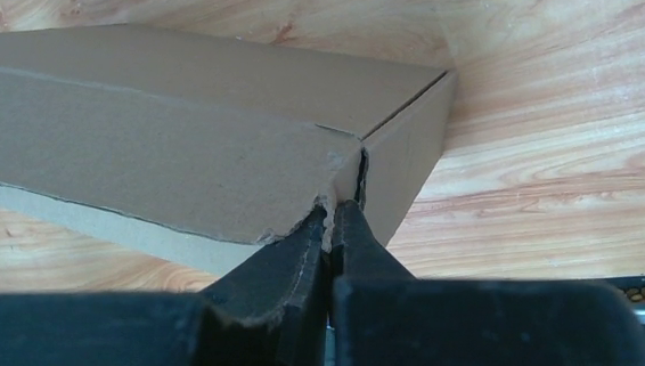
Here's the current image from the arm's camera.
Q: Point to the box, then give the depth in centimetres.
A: (125, 127), 18 cm
